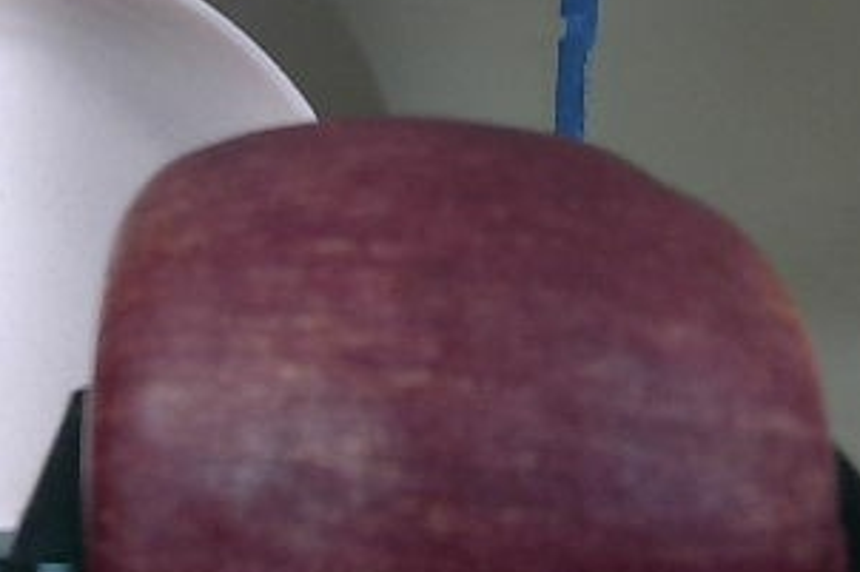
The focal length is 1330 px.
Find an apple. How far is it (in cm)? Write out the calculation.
Pixel: (465, 527)
Edge pixels: (86, 469), (832, 469)
Size in pixels = 832 - 86 = 746 px
True size ≈ 6.6 cm
Depth = focal length · true size / size in pixels = 1330 · 6.6 / 746 = 11.8 cm
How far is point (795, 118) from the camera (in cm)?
35.2
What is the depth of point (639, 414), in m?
0.112
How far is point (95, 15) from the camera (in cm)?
31.8
